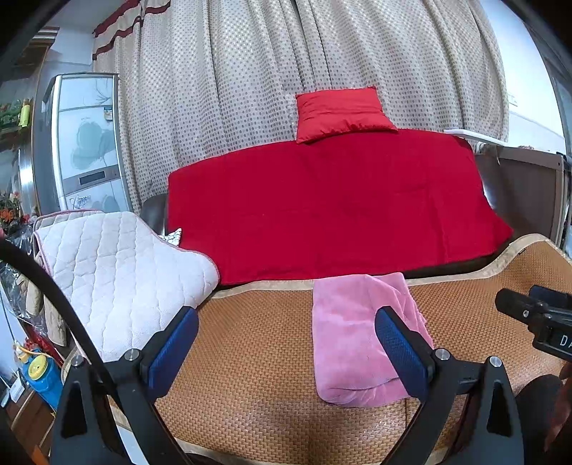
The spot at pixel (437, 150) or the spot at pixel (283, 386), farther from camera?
My answer is the spot at pixel (437, 150).

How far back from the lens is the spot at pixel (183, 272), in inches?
Somewhere near 24.7 inches.

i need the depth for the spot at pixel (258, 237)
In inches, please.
It's 29.9 inches away.

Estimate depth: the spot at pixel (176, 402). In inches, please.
Estimated at 12.2 inches.

